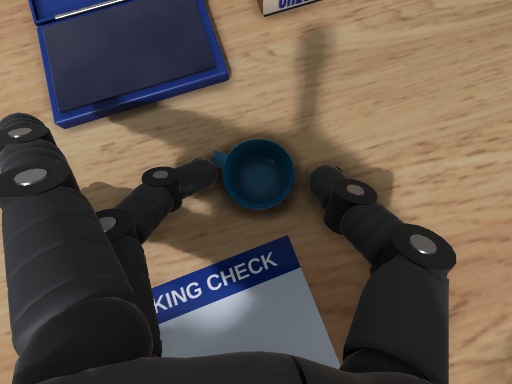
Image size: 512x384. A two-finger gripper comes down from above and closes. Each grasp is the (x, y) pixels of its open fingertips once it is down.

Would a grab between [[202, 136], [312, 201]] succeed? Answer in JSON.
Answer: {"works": true}

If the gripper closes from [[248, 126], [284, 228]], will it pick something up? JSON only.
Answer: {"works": true}

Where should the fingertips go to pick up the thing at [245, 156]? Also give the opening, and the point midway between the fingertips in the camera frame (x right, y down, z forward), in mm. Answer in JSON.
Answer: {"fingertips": [[197, 180], [311, 176]], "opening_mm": 67, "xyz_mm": [-1, -8, 148]}

